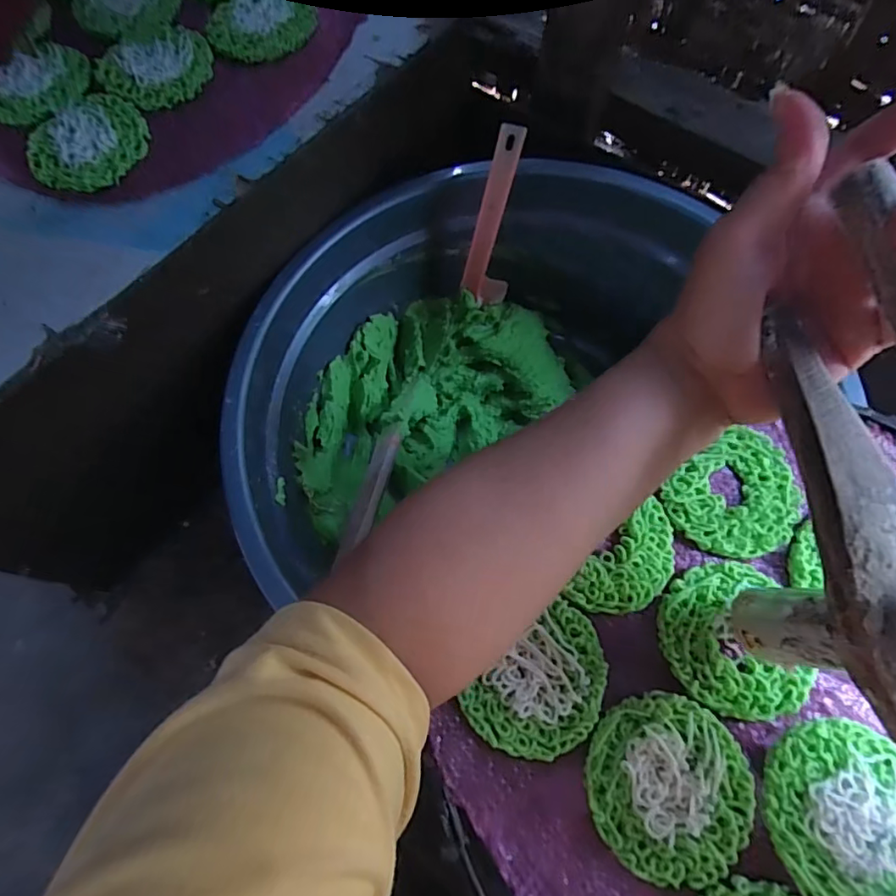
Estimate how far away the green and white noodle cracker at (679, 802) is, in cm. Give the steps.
Edges: (670, 693), (670, 888)
True size ≈ 9.6 cm
Apparent size = 888 - 693 = 195 px
Focal length ≈ 540 px
Depth = focal length * true size / apparent size = 540 * 9.6 / 195 = 26.6 cm
